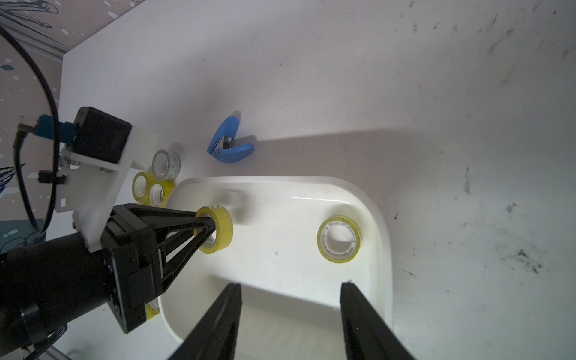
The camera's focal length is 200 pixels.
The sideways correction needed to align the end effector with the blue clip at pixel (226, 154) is 8.2 cm left.
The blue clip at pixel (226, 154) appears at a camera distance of 26.4 cm.
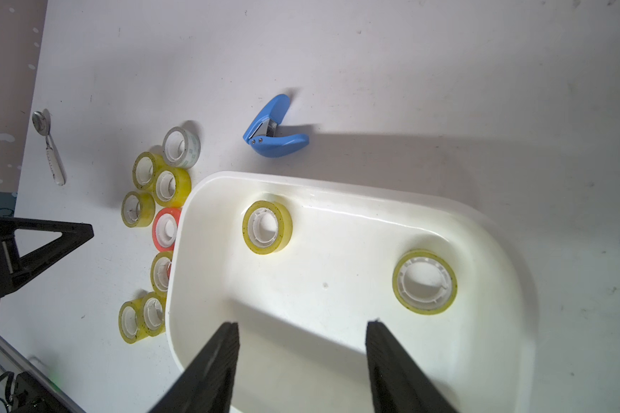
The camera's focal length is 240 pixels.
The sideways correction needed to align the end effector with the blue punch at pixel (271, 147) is 2.8 cm left.
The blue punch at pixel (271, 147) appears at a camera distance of 23.5 cm.
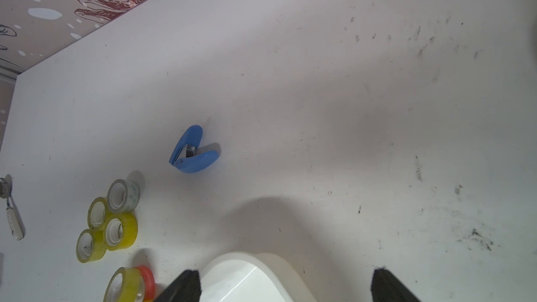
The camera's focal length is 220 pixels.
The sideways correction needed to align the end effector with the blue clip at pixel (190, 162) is 11.9 cm left.
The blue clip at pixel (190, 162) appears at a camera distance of 27.7 cm.
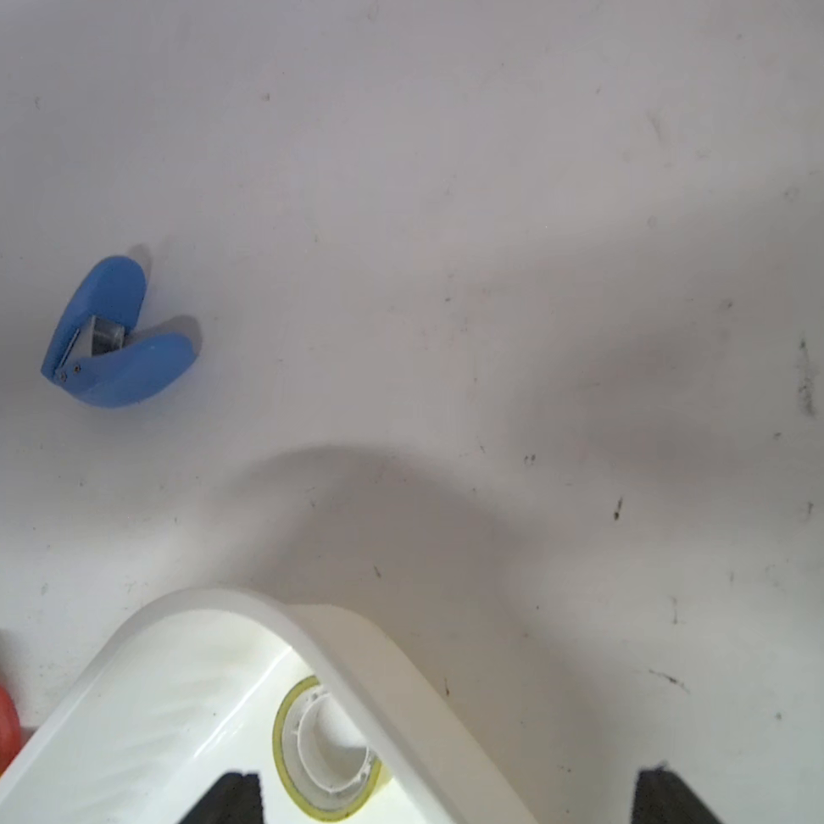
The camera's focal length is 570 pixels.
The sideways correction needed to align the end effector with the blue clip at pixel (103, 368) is 13.9 cm left.
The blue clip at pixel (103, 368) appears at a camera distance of 23.3 cm.
